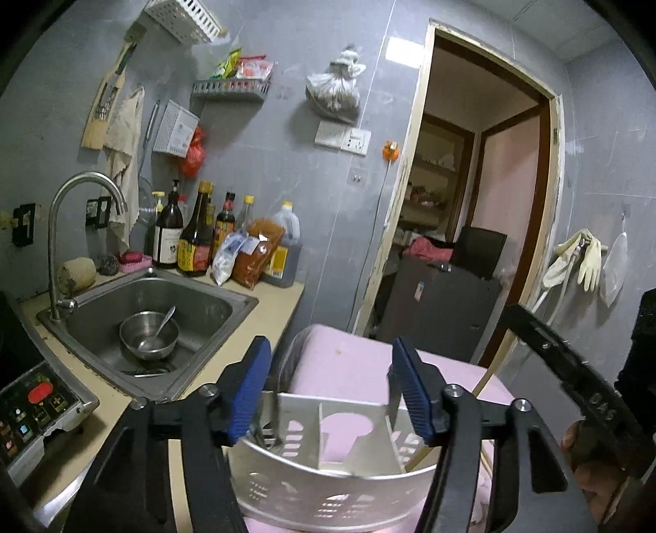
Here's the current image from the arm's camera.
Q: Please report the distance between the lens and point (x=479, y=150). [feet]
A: 5.6
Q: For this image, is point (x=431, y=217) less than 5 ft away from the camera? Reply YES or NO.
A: NO
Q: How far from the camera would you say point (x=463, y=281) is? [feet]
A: 4.0
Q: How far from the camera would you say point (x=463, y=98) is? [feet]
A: 5.1
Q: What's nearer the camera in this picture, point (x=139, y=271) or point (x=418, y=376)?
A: point (x=418, y=376)
